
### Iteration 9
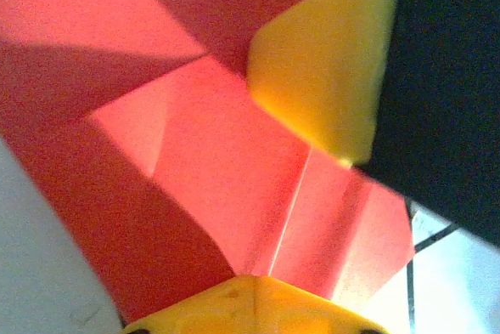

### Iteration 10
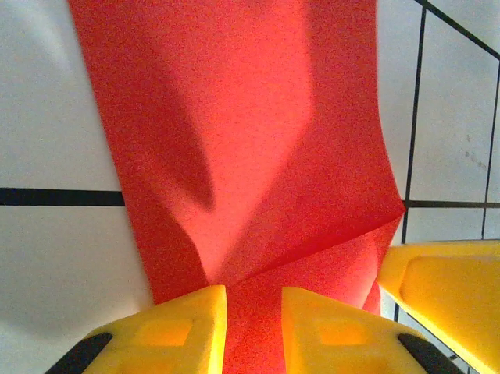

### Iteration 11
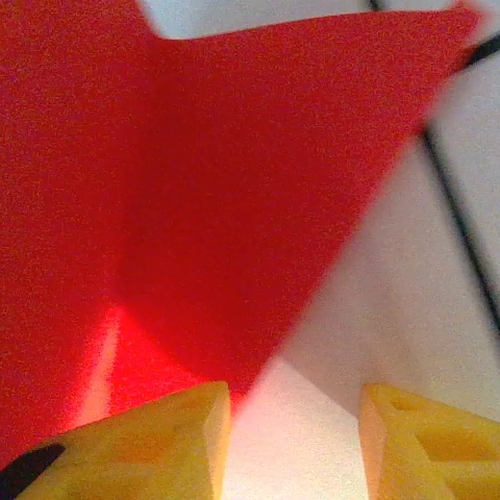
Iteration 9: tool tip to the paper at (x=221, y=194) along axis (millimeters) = 6
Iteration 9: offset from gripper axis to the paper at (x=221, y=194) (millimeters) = 7 left / 28 up
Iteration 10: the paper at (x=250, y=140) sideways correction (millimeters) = 1 left
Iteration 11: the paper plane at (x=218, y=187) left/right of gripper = left
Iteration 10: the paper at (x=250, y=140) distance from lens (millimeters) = 100
